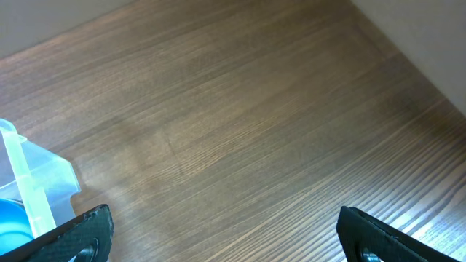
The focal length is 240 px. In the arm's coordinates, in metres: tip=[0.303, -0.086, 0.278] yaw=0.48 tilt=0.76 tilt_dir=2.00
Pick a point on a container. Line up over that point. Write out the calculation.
Container: at (39, 185)
Where the gripper would land: (223, 213)
Error right in the picture ≈ -0.212 m
Error up in the picture ≈ 0.029 m
Picture right, in the arm's axes = (cos(yaw), sin(yaw)) = (cos(0.48), sin(0.48)) = (0.887, 0.462)
Picture up, in the arm's axes = (-sin(yaw), cos(yaw)) = (-0.462, 0.887)
Move = error right × picture right + error up × picture up = -0.212 × (0.887, 0.462) + 0.029 × (-0.462, 0.887) = (-0.201, -0.072) m
Goal = tip + move = (0.303, -0.086) + (-0.201, -0.072) = (0.102, -0.158) m
Length of the move = √((-0.201)² + (-0.072)²) = 0.214 m
Lined up to begin with (within 0.02 m)? 0.214 ≥ 0.02, so no
